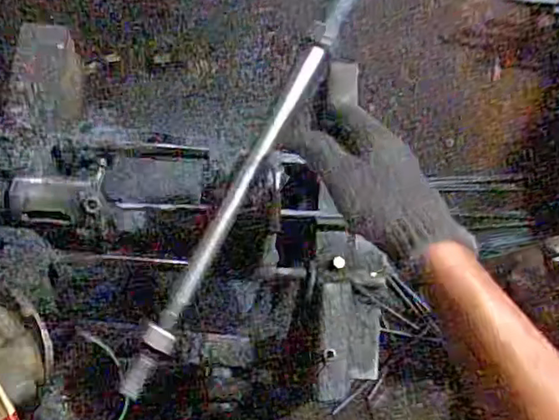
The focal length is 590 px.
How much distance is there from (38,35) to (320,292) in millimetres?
450

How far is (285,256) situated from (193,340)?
0.478ft

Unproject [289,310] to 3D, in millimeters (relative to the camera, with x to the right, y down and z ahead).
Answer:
(11, 117, 681)

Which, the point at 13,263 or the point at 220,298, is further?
the point at 220,298

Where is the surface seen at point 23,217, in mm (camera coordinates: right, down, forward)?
(-282, 8, 629)

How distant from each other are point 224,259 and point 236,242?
26mm

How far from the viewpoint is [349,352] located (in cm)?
67.0

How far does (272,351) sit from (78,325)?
22.4 cm

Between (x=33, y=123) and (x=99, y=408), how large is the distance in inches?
13.43

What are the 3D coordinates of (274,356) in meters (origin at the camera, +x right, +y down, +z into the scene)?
(-0.006, 0.168, 0.667)

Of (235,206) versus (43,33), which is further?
(43,33)

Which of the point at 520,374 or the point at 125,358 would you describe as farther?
the point at 125,358

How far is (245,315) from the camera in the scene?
68.3 cm

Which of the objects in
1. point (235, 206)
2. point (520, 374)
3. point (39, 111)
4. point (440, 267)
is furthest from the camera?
point (39, 111)

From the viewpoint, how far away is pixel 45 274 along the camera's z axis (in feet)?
2.10

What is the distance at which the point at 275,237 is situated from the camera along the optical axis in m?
0.70

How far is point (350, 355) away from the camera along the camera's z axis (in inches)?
26.38

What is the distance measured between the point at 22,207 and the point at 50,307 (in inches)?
4.59

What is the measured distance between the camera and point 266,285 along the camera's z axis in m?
0.69

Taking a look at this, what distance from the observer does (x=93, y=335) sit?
0.65m

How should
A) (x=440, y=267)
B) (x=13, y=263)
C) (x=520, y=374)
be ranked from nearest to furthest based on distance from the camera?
(x=520, y=374) < (x=440, y=267) < (x=13, y=263)

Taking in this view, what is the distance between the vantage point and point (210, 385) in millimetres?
655

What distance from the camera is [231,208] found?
0.49 m
